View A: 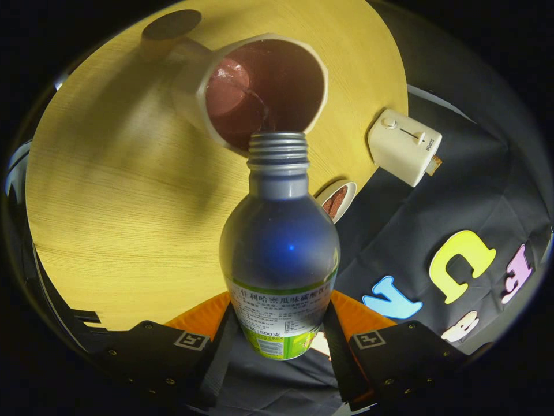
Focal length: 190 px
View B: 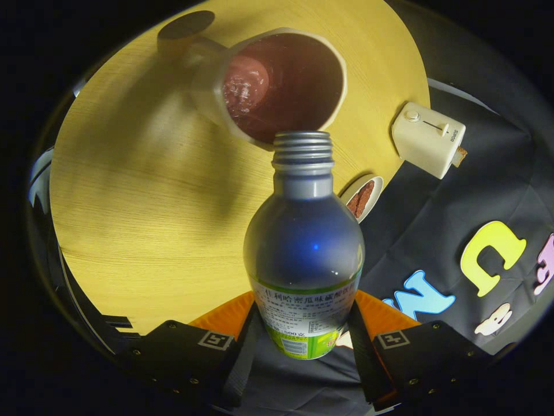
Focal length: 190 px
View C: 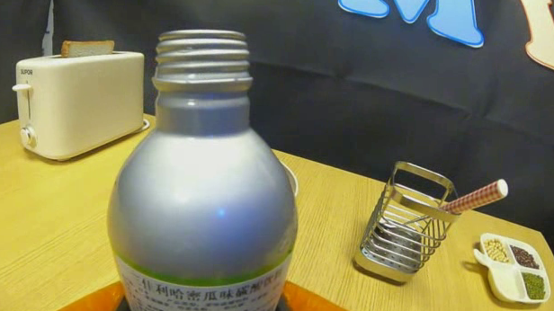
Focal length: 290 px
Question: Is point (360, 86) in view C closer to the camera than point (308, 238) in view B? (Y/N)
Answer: N.

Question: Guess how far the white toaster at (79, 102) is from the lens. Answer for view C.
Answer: 35.0 centimeters.

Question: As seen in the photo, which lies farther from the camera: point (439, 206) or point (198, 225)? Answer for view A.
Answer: Point (439, 206).

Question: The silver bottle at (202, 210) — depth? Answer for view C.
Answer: 6.9 centimeters.

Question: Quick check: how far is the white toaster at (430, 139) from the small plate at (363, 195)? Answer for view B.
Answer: 25.4 centimeters.

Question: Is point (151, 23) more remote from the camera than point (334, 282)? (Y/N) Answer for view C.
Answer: Y.

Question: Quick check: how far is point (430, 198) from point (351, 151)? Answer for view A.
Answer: 41.7 centimeters.

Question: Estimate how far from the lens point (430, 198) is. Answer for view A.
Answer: 53.7 centimeters.

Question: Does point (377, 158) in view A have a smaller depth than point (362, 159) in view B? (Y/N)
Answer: N.

